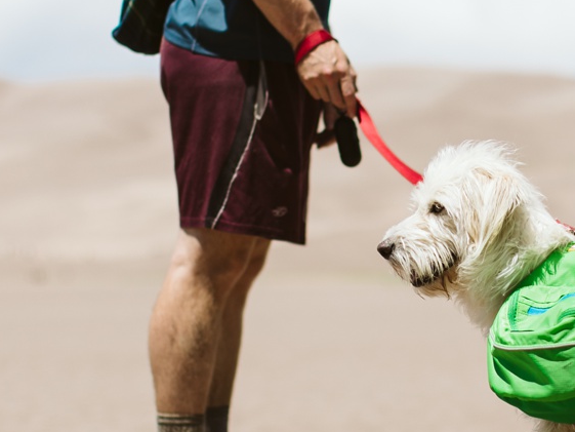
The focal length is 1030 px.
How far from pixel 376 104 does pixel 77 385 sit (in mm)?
55958

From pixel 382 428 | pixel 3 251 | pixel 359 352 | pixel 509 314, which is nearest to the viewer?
pixel 509 314

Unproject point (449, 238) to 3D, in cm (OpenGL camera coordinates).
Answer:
(53, -7, -336)

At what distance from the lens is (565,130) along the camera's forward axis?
6051 centimetres

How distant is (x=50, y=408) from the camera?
8795mm

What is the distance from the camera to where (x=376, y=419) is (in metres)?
7.83

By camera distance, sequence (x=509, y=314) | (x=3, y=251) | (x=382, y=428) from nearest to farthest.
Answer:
1. (x=509, y=314)
2. (x=382, y=428)
3. (x=3, y=251)

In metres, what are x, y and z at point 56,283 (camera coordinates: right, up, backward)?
(-6.27, -1.88, -29.92)

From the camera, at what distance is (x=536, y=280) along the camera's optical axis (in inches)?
128

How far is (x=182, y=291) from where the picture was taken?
404 centimetres

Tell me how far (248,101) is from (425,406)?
504 cm

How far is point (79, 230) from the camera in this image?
4365 centimetres

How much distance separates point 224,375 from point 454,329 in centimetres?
1219

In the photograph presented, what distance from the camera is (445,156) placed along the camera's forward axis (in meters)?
3.45

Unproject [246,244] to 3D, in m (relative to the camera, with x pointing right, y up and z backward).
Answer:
(-0.15, -0.11, -4.13)

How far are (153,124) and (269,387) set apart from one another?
2221 inches

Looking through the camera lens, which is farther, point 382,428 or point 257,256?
point 382,428

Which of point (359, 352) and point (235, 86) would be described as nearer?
point (235, 86)

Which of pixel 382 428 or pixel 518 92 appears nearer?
pixel 382 428

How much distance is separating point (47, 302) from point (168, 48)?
19.5 m

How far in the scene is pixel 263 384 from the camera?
1025 cm

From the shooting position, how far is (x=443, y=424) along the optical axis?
7.47 metres

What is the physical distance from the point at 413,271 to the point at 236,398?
6145 millimetres
